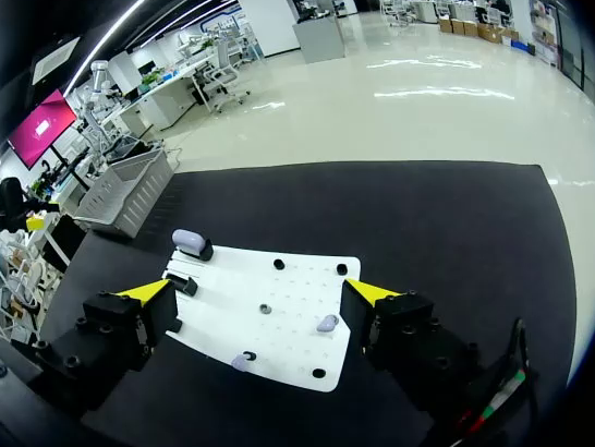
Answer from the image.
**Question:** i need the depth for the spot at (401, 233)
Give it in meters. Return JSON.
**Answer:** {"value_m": 0.279}

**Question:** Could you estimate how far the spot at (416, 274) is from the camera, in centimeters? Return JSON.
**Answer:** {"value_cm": 24.3}

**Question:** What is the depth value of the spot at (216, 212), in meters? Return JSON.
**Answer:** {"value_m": 0.398}

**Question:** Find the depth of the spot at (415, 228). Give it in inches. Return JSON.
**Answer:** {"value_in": 10.9}

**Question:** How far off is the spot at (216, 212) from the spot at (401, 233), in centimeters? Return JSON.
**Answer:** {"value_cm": 30.8}

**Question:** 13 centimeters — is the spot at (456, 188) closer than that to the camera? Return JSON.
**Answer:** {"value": false}

